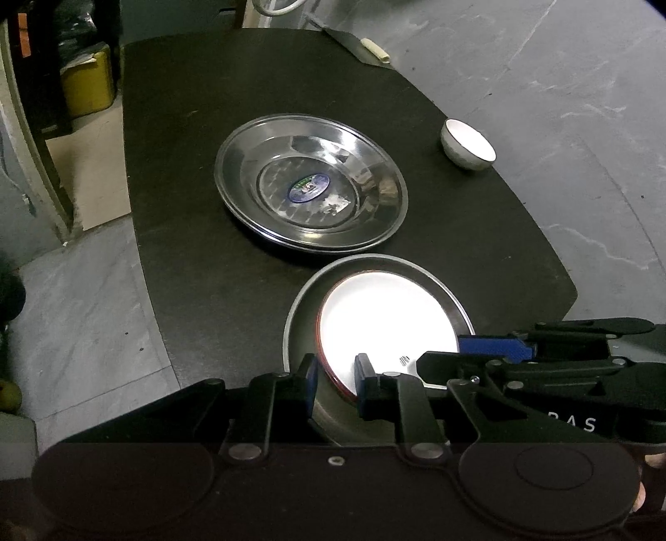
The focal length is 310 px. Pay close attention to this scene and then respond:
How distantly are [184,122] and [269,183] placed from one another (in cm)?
13.8

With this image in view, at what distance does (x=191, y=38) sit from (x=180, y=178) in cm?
37.7

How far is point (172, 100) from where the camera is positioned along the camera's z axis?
281 millimetres

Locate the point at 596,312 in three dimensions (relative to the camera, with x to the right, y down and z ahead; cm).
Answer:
(39.3, 3.8, 34.8)

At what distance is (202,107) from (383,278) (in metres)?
0.289

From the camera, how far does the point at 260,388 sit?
0.090m

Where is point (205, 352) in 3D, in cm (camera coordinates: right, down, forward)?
(-8.5, 4.2, 18.7)

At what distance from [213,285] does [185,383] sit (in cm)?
7.2

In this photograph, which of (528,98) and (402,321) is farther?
(528,98)

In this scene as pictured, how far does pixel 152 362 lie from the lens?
79.8cm

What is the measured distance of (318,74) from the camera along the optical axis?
0.393 metres

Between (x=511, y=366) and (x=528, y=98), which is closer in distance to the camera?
(x=511, y=366)

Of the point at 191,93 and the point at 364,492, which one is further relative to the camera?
the point at 191,93

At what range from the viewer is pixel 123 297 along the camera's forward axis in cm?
84.7

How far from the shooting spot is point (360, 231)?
0.797 feet

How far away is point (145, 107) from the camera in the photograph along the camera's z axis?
264 millimetres

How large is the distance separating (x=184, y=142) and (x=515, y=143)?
0.445 metres

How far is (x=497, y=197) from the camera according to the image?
384 millimetres

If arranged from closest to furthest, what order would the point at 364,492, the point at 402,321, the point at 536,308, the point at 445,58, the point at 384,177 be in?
1. the point at 364,492
2. the point at 402,321
3. the point at 384,177
4. the point at 536,308
5. the point at 445,58

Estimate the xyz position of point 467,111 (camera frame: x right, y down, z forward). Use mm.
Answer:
(216, -290, 422)

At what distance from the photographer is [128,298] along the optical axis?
2.793 ft

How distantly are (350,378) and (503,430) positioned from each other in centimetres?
9.4

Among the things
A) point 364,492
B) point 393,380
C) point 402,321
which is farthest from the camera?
point 402,321
